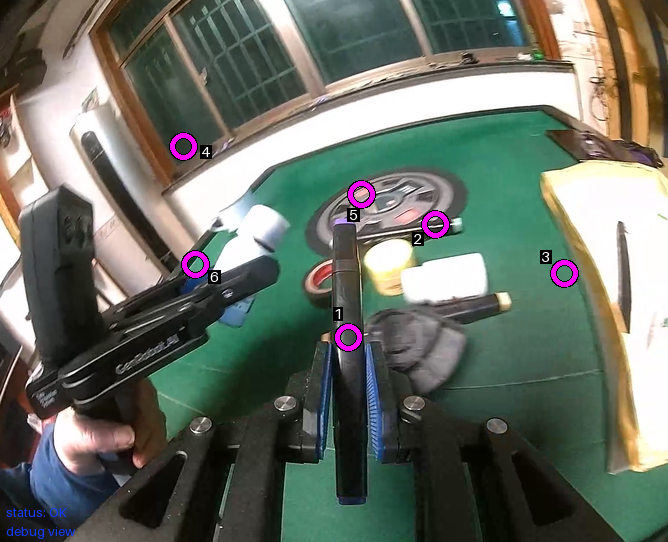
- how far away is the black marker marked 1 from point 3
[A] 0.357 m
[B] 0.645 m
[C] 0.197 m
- [C] 0.197 m
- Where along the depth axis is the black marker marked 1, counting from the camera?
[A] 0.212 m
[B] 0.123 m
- [B] 0.123 m
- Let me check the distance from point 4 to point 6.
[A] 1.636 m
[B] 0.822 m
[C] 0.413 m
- [A] 1.636 m
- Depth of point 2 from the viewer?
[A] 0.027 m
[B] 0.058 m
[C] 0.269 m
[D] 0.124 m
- [C] 0.269 m
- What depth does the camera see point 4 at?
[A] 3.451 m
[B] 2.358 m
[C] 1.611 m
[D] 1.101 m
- [C] 1.611 m
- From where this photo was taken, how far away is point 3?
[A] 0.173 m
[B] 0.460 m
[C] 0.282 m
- [A] 0.173 m
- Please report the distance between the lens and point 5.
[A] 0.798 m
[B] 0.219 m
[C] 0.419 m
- [C] 0.419 m
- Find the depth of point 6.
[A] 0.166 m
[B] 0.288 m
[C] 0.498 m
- [C] 0.498 m
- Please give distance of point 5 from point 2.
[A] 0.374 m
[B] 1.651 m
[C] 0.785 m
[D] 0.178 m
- [D] 0.178 m
